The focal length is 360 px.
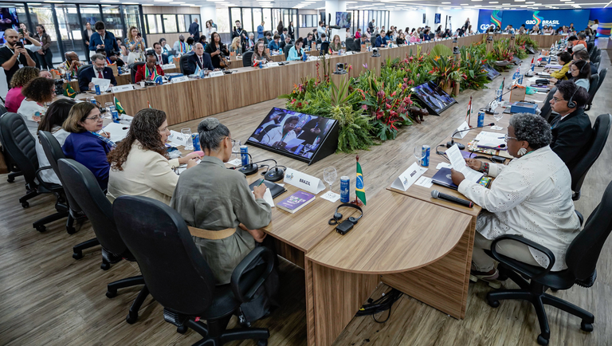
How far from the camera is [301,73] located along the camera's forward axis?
773 centimetres

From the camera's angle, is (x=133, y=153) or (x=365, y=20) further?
(x=365, y=20)

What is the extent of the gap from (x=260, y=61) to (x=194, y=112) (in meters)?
1.97

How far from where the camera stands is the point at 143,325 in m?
2.16

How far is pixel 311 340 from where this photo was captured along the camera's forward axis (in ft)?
6.04

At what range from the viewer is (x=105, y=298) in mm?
2389

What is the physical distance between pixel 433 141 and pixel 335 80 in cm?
171

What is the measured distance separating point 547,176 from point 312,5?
2216cm

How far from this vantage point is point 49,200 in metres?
3.79

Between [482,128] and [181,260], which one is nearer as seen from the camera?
[181,260]

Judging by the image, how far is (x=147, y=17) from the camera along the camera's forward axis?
1630 centimetres

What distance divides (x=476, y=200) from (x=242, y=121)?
3.87m

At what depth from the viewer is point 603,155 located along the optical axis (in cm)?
466

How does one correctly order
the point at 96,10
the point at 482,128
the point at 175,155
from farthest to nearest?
the point at 96,10
the point at 482,128
the point at 175,155

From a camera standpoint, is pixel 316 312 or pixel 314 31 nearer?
pixel 316 312

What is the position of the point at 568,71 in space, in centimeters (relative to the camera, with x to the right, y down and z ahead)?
(409, -158, 554)

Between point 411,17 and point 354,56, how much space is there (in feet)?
85.0

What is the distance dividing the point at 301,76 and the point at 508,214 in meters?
6.23

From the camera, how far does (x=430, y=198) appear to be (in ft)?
7.02

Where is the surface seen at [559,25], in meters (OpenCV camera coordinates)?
(22.48, -13.09, 31.48)

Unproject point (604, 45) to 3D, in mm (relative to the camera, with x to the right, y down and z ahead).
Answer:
(16987, -7280, 20234)

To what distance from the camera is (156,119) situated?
6.84 ft

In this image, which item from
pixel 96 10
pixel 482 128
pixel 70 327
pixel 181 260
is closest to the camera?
pixel 181 260
